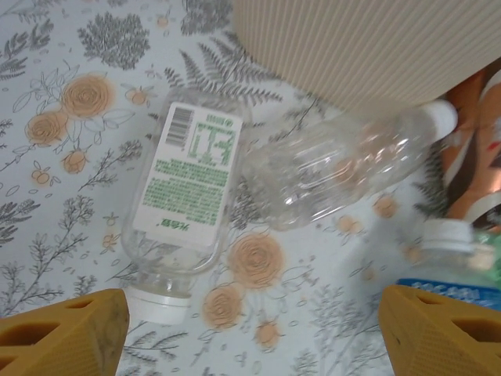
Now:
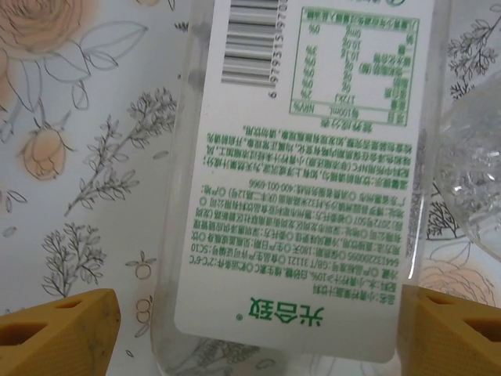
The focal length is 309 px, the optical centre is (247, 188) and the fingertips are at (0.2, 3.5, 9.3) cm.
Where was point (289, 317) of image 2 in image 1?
[175, 226]
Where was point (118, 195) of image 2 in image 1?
[106, 184]
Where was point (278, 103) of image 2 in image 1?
[184, 152]
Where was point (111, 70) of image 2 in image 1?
[115, 129]
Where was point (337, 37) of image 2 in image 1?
[207, 133]
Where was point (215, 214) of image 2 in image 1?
[155, 188]
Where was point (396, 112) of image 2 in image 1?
[224, 160]
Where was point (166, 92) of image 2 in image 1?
[138, 141]
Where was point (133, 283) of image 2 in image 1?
[104, 227]
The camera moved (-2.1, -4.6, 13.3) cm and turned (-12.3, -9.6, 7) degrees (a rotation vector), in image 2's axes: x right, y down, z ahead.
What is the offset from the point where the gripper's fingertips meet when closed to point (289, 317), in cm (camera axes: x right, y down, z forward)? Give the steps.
Same point in image 1: (175, 226)
Lens distortion: small
Corrected for the turn = (175, 226) rotated by (12.3, 9.6, -7) degrees = (229, 164)
Parallax in y = 164 - 317 = -153 px
Pixels from centre = 164 - 188 = -24 px
Depth = (focal length * move down - pixels from centre * move ahead) / parallax = (309 * (-4.6) - (-24) * 13.3) / (-153) = (-1421.4 - (-319.2)) / (-153) = -1102.2 / (-153) = 7.2 cm
Right of the camera = (x - centre x) * depth / focal length = (289 - 247) * 7.2 / 309 = 1.0 cm
Down from the camera = (y - centre y) * depth / focal length = (317 - 188) * 7.2 / 309 = 3.0 cm
Offset = (right, down, depth) - fingertips = (1.0, 3.0, 7.2) - (0.2, 3.5, 9.3) = (0.8, -0.5, -2.1) cm
Between the fingers? maybe
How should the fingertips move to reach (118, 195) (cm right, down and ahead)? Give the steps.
Same point in image 1: (106, 184)
Lens distortion: small
Corrected for the turn = (106, 184) rotated by (12.3, 9.6, -7) degrees = (159, 132)
Parallax in y = 132 - 195 = -63 px
Pixels from centre = 132 - 188 = -56 px
Depth = (focal length * move down - pixels from centre * move ahead) / parallax = (309 * (-4.6) - (-56) * 13.3) / (-63) = (-1421.4 - (-744.8)) / (-63) = -676.6 / (-63) = 10.7 cm
Right of the camera = (x - centre x) * depth / focal length = (118 - 247) * 10.7 / 309 = -4.5 cm
Down from the camera = (y - centre y) * depth / focal length = (195 - 188) * 10.7 / 309 = 0.2 cm
Offset = (right, down, depth) - fingertips = (-4.5, 0.2, 10.7) - (0.2, 3.5, 9.3) = (-4.7, -3.3, 1.4) cm
Between the fingers? no
